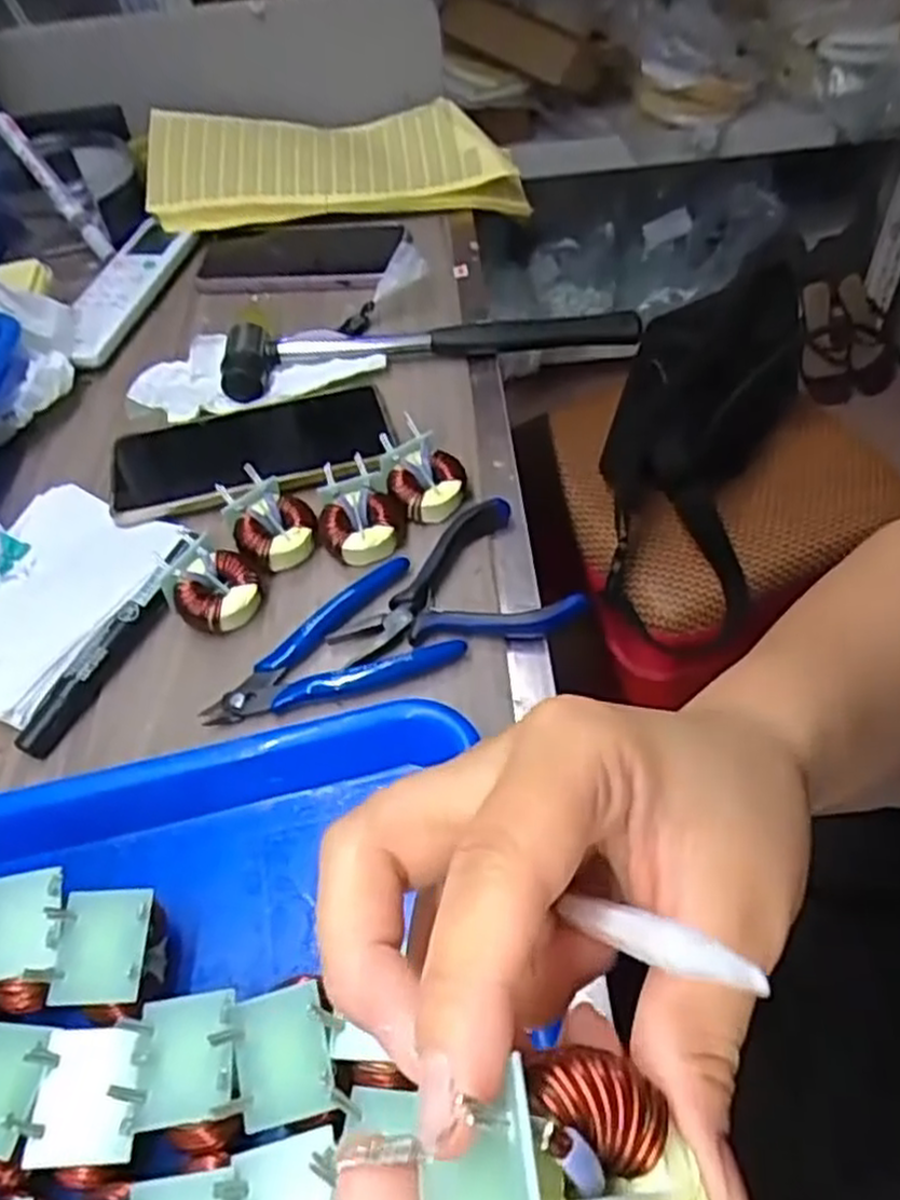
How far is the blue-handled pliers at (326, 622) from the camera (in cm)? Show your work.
Edges: (199, 714), (405, 573)
Actual span across the line of sight ≈ 11.7 cm
Apparent span = √((405 − 199)² + (714 − 573)²) = 250 px
Focal length ≈ 810 px
Depth = focal length × actual span ÷ apparent span = 810 × 11.7 ÷ 250 = 37.9 cm
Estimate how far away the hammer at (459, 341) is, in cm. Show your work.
Edges: (223, 357), (638, 341)
Actual span across the line of sight ≈ 27.1 cm
Apparent span = √((638 − 223)² + (357 − 341)²) = 415 px
Depth = focal length × actual span ÷ apparent span = 810 × 27.1 ÷ 415 = 52.9 cm
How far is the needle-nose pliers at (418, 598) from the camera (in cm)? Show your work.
Edges: (327, 644), (503, 499)
Actual span across the line of sight ≈ 11.0 cm
Apparent span = √((503 − 327)² + (644 − 499)²) = 228 px
Depth = focal length × actual span ÷ apparent span = 810 × 11.0 ÷ 228 = 39.1 cm
